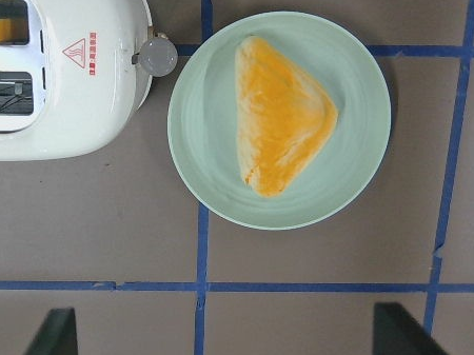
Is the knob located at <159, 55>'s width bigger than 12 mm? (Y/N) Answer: Y
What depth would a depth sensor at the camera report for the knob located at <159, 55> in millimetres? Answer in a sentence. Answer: From the viewpoint of this photo, the knob located at <159, 55> is 307 mm away.
